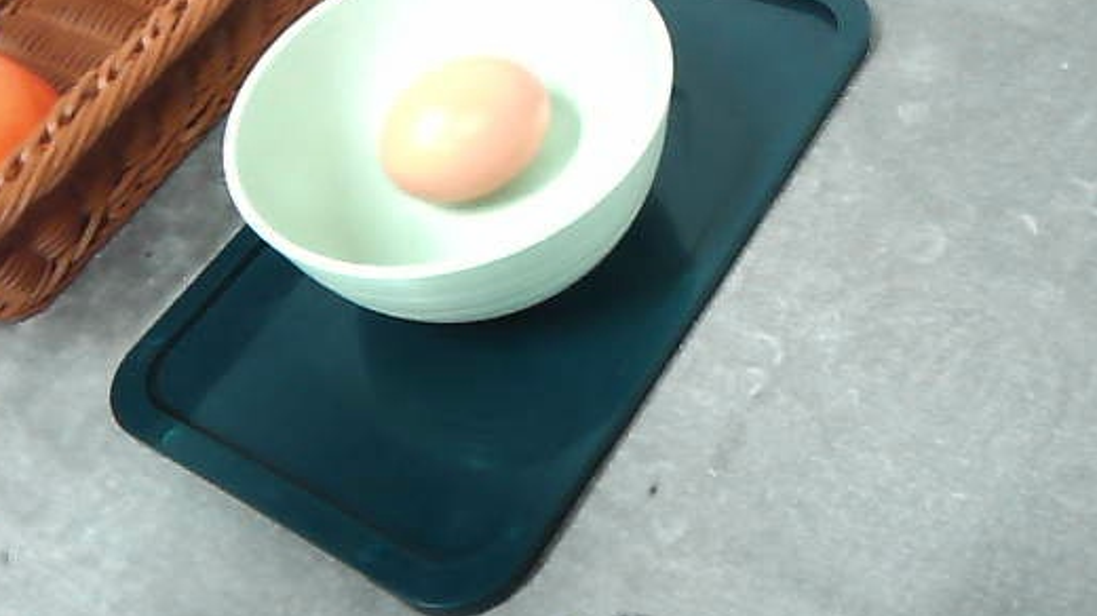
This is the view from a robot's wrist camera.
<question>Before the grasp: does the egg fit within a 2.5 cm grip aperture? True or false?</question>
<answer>false</answer>
